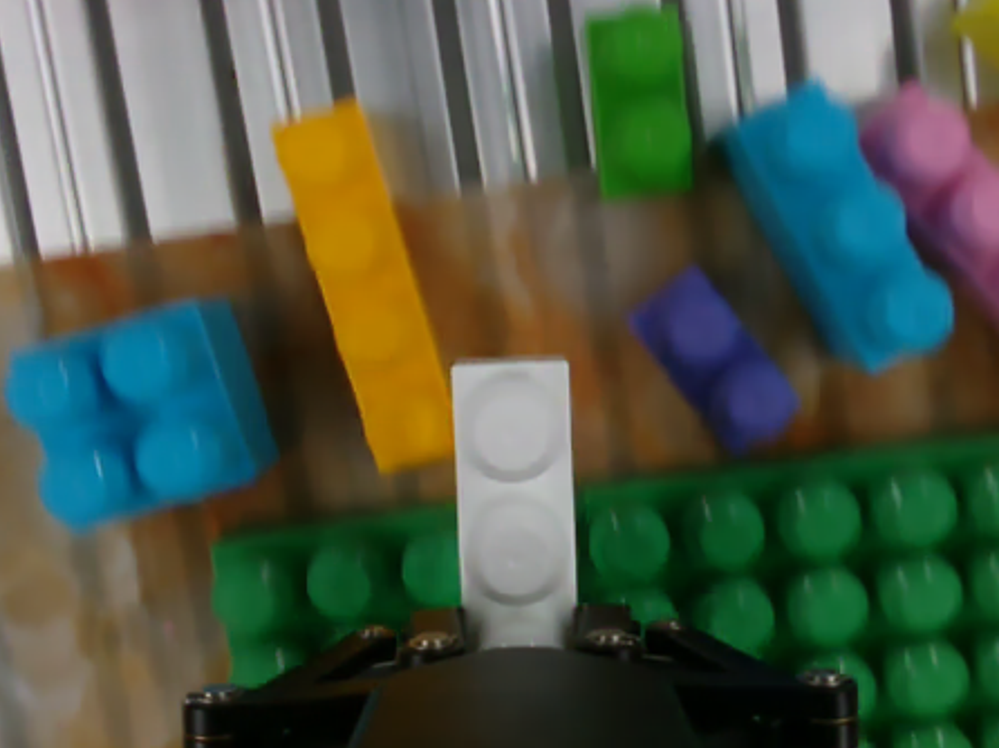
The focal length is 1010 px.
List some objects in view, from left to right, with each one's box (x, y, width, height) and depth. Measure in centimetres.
1. blue toy brick: [7, 300, 271, 231]; 32.6 cm
2. teal toy brick: [211, 506, 248, 182]; 33.6 cm
3. yellow toy brick: [273, 101, 179, 372]; 32.7 cm
4. teal toy brick: [587, 7, 105, 192]; 32.2 cm
5. blue toy brick: [632, 269, 165, 186]; 32.9 cm
6. blue toy brick: [723, 83, 231, 291]; 30.7 cm

